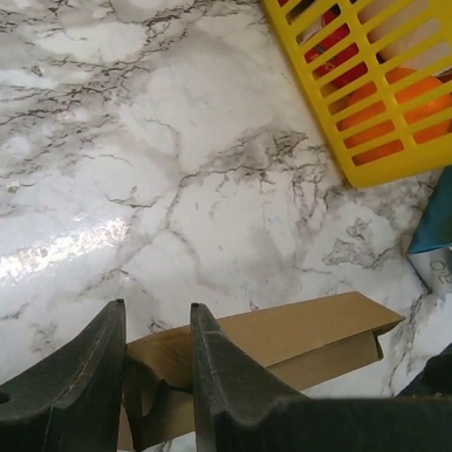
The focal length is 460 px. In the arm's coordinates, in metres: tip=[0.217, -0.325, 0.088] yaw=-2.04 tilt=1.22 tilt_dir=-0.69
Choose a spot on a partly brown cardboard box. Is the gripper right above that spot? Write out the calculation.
Partly brown cardboard box: pixel (313, 341)
Where the gripper would land: (71, 340)
Offset right in the picture ~ 0.060 m
Offset up in the picture ~ -0.005 m
Picture right, in the arm's axes = (cos(yaw), sin(yaw)) = (cos(-2.04), sin(-2.04)) = (-0.452, -0.892)
Picture up, in the arm's axes = (-sin(yaw), cos(yaw)) = (0.892, -0.452)
Move = offset right * picture right + offset up * picture up = 0.060 * (-0.452, -0.892) + (-0.005) * (0.892, -0.452) = (-0.032, -0.051) m
Target = tip + move = (0.217, -0.325) + (-0.032, -0.051) = (0.185, -0.376) m
Length of the move = sqrt((-0.032)**2 + (-0.051)**2) = 0.060 m
Lined up (within 0.02 m)? 0.060 >= 0.02, so no
